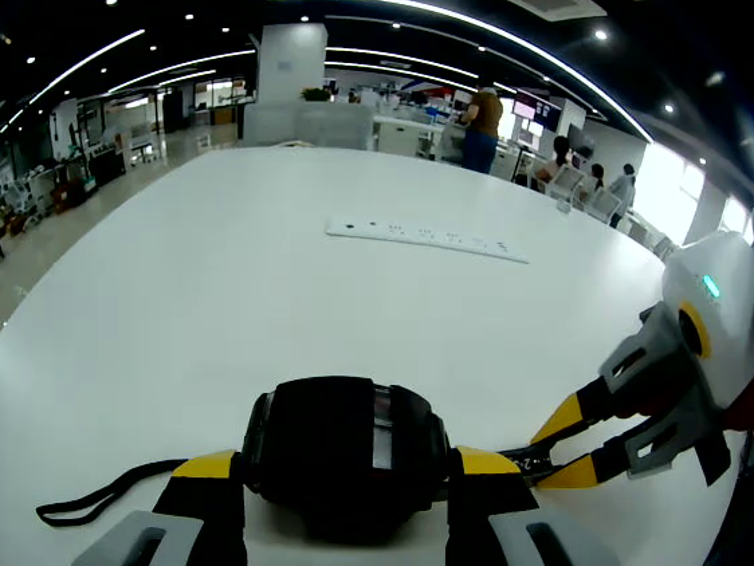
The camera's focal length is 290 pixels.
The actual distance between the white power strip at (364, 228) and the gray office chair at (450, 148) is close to 119.7 inches.
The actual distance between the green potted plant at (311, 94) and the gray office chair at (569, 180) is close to 123.4 inches.
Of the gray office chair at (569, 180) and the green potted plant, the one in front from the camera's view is the gray office chair.
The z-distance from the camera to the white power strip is 14.4 inches.
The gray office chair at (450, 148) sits 105.0 inches from the camera.
